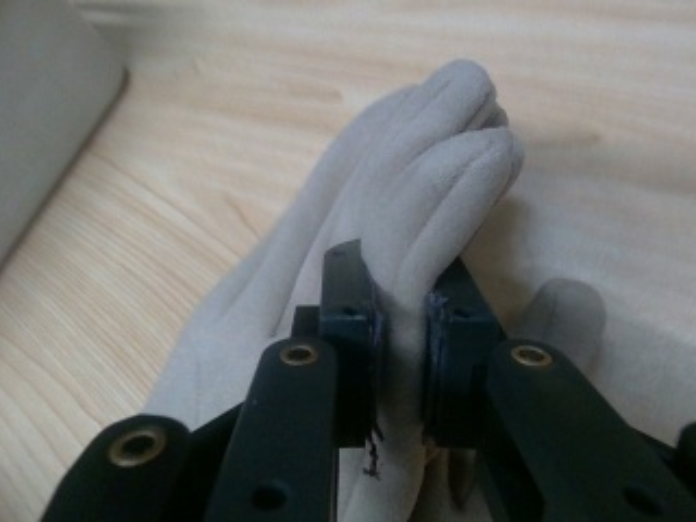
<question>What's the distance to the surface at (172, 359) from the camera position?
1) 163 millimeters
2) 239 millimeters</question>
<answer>1)</answer>
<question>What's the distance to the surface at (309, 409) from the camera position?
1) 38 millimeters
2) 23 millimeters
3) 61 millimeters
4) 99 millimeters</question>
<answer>3)</answer>
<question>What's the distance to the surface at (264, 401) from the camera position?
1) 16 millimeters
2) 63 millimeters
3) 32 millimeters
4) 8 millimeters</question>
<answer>2)</answer>
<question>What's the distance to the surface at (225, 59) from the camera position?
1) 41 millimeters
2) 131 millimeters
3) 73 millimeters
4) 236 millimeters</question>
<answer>4)</answer>
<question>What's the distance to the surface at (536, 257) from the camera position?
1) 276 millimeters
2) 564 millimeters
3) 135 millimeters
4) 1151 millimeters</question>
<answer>3)</answer>
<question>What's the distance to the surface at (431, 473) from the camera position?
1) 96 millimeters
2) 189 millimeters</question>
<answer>1)</answer>
